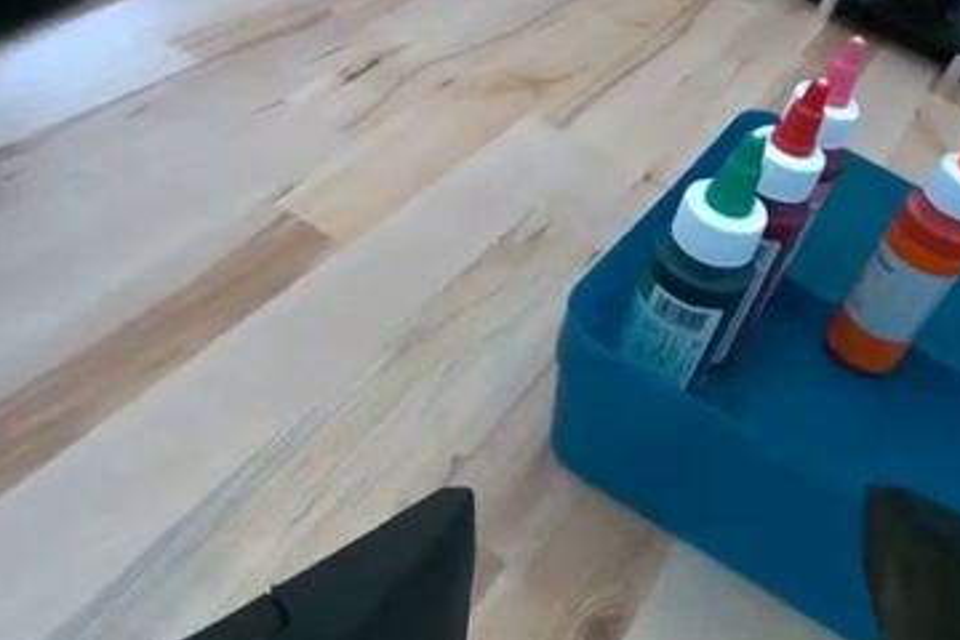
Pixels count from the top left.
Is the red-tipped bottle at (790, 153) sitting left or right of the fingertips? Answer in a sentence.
In the photo, the red-tipped bottle at (790, 153) is found to the right of the gripper.
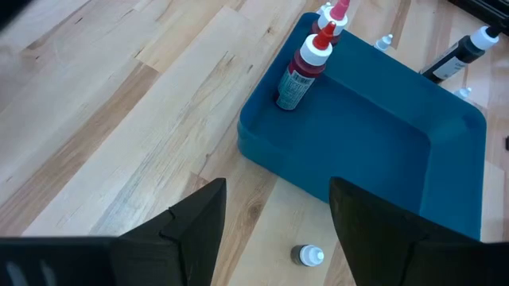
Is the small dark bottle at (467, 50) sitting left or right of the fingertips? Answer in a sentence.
In the photo, the small dark bottle at (467, 50) is found to the right of the gripper.
